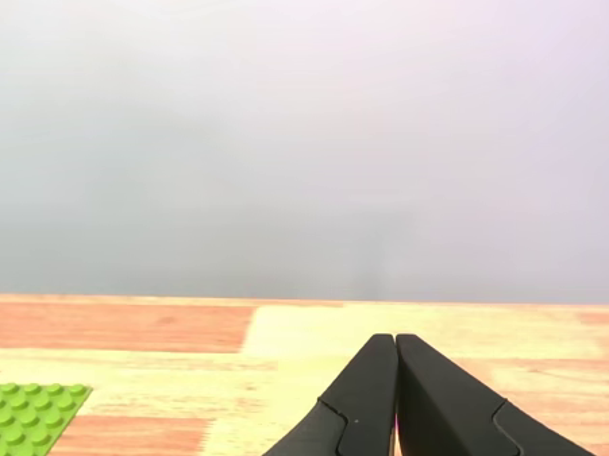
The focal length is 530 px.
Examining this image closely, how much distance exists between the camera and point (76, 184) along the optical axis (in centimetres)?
104.7

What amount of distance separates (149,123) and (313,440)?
3.265 ft

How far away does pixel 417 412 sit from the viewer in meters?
0.080

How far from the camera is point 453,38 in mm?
888

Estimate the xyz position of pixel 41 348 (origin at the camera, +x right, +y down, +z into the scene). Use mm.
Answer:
(-213, 99, 445)

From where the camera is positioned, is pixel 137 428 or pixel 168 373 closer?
pixel 137 428

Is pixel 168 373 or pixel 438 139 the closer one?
pixel 168 373

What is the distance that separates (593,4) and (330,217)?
57.2 cm

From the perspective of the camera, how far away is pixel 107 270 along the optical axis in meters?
1.106

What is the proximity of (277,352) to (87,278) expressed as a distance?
804 millimetres

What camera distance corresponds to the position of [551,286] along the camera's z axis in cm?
101.9

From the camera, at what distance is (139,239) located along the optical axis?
107.6 centimetres

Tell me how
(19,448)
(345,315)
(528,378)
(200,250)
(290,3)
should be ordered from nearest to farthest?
1. (19,448)
2. (528,378)
3. (345,315)
4. (290,3)
5. (200,250)

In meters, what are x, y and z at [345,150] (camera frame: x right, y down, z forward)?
(0.075, -0.140, 0.975)

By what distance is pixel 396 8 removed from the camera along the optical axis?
34.78 inches

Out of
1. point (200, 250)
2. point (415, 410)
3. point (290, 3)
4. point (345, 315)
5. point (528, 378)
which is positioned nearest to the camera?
point (415, 410)

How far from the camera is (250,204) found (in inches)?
40.54

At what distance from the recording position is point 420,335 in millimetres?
446

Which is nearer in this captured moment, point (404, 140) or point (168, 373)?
point (168, 373)

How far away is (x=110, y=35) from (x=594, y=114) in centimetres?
84.3

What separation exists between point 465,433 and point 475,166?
954mm

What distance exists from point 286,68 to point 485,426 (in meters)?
0.923

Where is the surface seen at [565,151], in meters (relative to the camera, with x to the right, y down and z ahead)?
(0.469, -0.138, 0.930)
